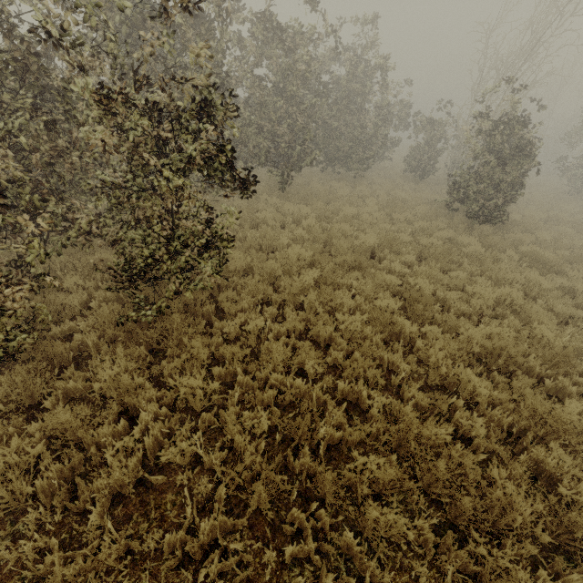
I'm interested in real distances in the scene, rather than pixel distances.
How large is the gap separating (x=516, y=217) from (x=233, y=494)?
614 inches

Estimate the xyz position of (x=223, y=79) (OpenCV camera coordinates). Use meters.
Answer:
(-1.74, -5.43, 7.47)

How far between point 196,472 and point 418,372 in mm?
3868

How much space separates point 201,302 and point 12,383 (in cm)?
277

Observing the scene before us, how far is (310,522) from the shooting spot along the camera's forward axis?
9.62 feet

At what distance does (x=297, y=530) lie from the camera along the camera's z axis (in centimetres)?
306

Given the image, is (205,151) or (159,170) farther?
(205,151)

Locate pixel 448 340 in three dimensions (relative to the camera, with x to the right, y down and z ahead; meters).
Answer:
(2.94, 0.91, 5.46)

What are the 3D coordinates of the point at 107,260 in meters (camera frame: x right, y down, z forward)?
(-3.88, -0.64, 6.13)

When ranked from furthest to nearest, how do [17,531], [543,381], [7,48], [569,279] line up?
[569,279] > [543,381] > [7,48] > [17,531]

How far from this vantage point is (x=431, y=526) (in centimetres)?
314

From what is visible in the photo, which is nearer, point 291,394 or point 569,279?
point 291,394

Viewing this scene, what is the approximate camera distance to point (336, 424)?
393 centimetres

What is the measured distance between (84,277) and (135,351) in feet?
8.79

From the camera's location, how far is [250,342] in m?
5.26

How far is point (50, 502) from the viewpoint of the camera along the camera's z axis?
3006 millimetres

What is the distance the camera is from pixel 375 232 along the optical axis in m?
10.2

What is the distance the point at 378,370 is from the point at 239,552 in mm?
3260

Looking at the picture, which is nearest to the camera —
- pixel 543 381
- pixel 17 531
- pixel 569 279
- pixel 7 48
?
pixel 17 531

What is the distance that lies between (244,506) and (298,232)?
23.3 feet

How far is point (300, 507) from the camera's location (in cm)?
324

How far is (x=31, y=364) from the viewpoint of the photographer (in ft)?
12.9

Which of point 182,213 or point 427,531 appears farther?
point 182,213
